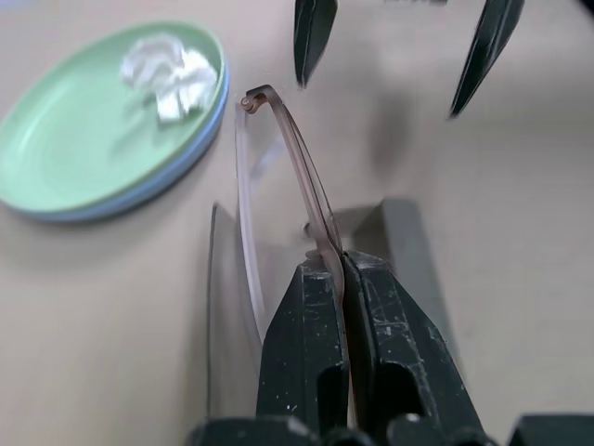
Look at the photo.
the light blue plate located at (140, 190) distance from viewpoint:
9 in
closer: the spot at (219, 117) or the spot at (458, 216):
the spot at (458, 216)
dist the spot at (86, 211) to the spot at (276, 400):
9 in
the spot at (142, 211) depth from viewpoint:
10 in
